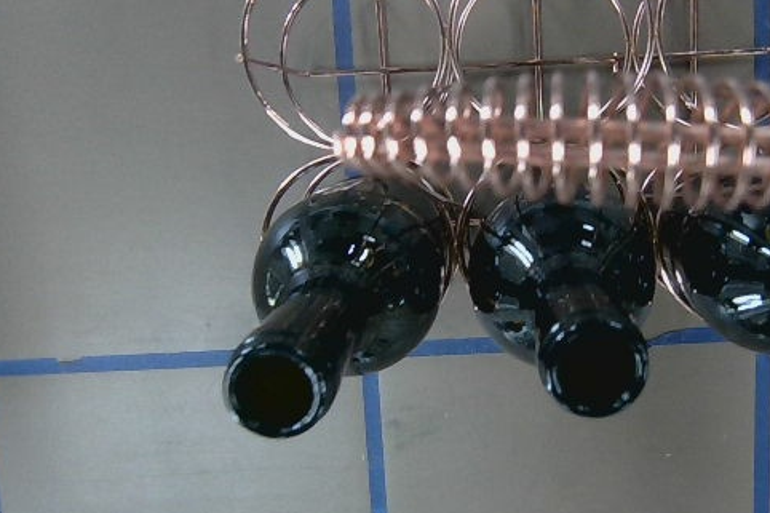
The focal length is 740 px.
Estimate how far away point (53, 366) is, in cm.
45.3
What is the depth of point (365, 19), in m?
0.416
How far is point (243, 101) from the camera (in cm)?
42.6
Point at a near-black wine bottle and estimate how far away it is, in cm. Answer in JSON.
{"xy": [350, 269], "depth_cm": 25.1}
